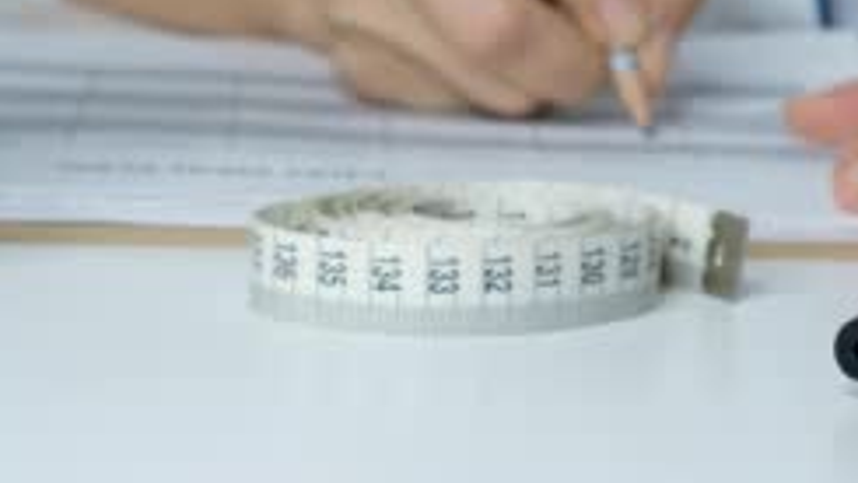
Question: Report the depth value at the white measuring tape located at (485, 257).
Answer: Around 0.811 m.

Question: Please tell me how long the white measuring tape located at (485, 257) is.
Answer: Around 0.094 m.

